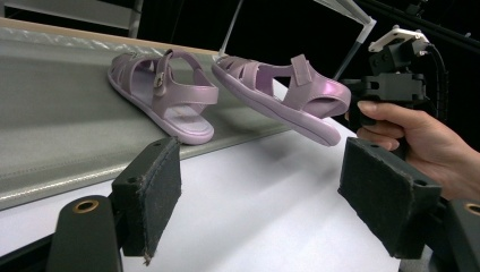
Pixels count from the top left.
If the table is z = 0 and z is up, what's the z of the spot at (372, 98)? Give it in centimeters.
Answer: approximately 12.0 cm
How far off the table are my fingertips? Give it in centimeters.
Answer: approximately 10.5 cm
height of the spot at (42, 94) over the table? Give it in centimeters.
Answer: approximately 0.0 cm
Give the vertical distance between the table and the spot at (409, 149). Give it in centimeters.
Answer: approximately 9.1 cm
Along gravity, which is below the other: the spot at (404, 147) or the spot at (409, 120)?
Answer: the spot at (404, 147)
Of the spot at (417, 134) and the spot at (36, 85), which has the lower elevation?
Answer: the spot at (36, 85)
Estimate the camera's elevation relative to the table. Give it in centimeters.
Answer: approximately 16.4 cm
